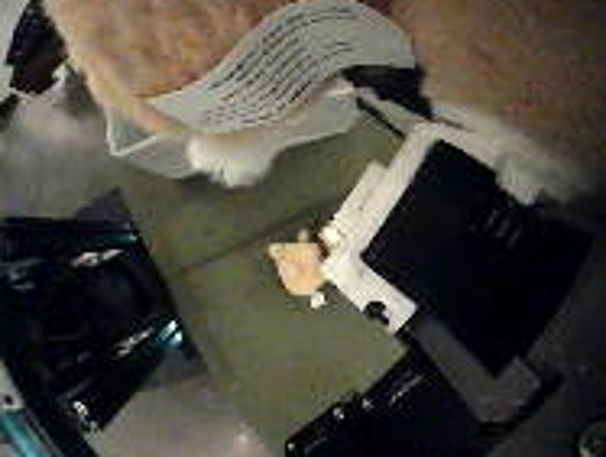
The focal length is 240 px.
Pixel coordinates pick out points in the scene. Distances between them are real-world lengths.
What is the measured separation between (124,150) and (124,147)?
36 millimetres

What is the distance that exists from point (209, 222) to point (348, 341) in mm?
333

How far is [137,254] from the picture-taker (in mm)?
505

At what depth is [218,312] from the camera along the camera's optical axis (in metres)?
0.410

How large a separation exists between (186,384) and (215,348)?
0.711 m

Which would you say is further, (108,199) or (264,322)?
(108,199)

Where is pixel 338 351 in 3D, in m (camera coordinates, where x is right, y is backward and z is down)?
(0.069, -0.422, 0.227)

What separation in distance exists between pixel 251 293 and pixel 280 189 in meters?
0.189

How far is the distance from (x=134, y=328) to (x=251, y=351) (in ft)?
1.120

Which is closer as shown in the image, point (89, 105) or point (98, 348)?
point (98, 348)

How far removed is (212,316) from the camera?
1.344 ft

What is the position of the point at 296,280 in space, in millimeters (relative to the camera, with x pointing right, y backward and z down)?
(-8, -339, 73)

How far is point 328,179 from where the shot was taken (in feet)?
1.403

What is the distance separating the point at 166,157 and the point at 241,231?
17.5 cm

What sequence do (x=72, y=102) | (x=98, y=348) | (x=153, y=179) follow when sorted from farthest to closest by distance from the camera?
(x=72, y=102) > (x=98, y=348) > (x=153, y=179)

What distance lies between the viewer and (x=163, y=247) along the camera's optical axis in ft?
1.346

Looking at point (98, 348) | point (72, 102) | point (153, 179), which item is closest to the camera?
point (153, 179)

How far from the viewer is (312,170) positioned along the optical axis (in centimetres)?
42.4

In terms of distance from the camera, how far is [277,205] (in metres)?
0.419

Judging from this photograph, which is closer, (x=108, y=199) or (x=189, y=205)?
(x=189, y=205)

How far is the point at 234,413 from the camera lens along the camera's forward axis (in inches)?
34.80

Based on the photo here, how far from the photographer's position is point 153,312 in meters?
0.513

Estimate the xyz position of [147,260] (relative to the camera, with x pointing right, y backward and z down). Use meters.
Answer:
(-0.367, -0.509, 0.077)
